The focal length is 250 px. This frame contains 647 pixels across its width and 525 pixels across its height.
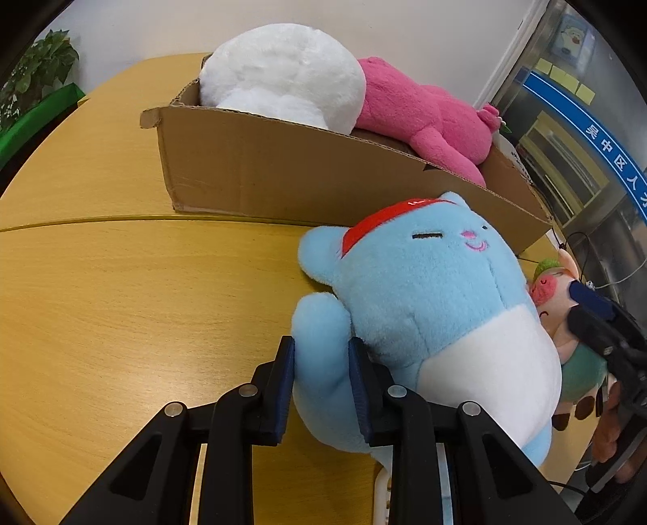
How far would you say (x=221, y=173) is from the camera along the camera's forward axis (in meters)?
0.14

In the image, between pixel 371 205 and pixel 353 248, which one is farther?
pixel 371 205

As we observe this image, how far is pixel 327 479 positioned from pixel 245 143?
0.665ft

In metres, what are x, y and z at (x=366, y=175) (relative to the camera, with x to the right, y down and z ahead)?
(0.031, -0.068, 0.152)

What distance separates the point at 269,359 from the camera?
14.3 centimetres

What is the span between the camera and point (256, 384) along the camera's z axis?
84mm

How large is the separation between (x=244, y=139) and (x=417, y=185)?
0.399 feet

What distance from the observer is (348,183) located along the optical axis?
160 millimetres

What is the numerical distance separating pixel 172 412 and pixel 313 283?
130 mm

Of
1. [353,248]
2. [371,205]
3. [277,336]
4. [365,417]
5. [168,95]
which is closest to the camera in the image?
[365,417]

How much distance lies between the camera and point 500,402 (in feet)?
0.23

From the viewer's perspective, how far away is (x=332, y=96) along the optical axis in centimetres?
15.7

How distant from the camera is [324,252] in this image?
151 mm

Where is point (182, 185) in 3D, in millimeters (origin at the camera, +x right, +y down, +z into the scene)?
(-95, -64, 146)

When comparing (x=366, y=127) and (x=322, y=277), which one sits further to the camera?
(x=366, y=127)

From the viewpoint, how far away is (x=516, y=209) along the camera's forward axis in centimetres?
18.6

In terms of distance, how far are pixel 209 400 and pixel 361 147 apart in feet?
0.56
